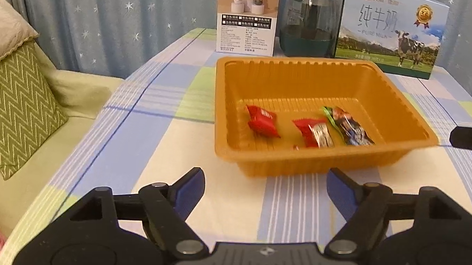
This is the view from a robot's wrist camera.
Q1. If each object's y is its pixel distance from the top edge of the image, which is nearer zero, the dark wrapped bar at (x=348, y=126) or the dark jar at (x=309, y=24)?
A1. the dark jar

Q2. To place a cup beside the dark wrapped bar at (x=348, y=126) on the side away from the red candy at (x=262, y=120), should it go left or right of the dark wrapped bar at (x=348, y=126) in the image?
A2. right

